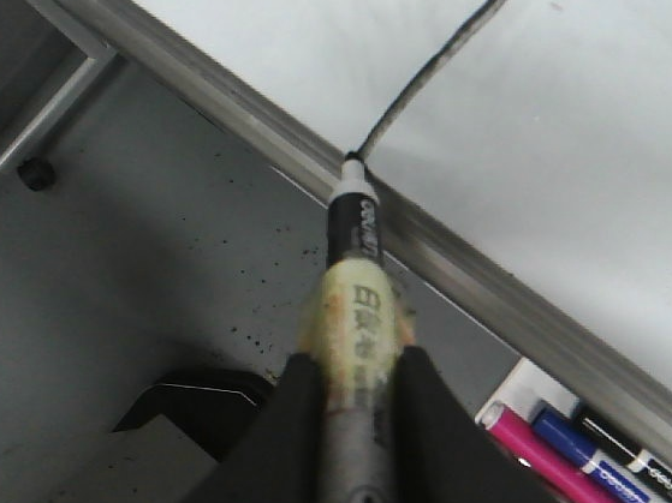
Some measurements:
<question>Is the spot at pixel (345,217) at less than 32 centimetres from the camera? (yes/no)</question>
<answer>Yes</answer>
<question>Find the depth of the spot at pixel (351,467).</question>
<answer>Around 10 centimetres</answer>
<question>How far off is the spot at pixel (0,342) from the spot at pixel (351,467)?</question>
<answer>Around 124 centimetres</answer>
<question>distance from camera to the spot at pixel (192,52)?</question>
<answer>Around 20 centimetres</answer>
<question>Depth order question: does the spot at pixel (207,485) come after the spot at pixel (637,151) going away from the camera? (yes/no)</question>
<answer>No</answer>
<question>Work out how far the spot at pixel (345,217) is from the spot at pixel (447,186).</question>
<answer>Around 4 centimetres</answer>
